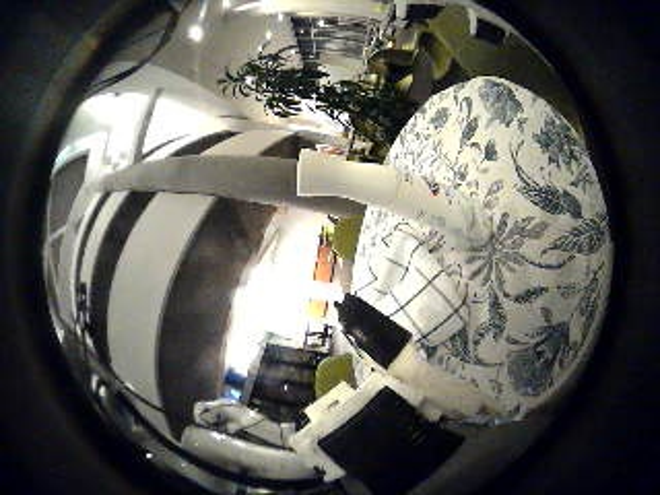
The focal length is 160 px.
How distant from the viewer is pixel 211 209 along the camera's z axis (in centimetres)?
165.3

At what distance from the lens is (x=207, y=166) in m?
1.560

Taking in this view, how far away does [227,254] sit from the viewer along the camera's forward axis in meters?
2.182

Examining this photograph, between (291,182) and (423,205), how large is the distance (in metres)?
1.733

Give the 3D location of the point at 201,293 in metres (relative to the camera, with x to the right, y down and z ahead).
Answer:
(-1.709, 0.683, 1.688)

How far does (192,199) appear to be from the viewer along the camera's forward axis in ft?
5.386

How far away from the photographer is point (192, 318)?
151.7cm

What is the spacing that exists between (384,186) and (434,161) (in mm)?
269

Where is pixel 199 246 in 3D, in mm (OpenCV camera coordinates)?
(-1561, 37, 1562)

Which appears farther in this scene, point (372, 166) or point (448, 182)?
point (448, 182)

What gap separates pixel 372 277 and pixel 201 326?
8.603ft

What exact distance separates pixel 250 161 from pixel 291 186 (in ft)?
2.018

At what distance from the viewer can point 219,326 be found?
2142 mm

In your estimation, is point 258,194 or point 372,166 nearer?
point 372,166

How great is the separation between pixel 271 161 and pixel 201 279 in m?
1.747

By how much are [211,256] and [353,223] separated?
1.907 metres

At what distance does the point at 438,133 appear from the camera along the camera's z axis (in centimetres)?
26.8

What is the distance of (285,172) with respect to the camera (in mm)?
1660

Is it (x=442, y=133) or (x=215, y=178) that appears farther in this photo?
(x=215, y=178)

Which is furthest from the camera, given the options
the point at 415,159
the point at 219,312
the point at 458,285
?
the point at 219,312

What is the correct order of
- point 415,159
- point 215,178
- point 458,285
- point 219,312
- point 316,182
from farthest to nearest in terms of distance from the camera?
point 219,312, point 215,178, point 415,159, point 458,285, point 316,182

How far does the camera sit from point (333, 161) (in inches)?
5.91

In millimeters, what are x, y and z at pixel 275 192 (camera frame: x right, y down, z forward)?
(-612, -592, 1731)
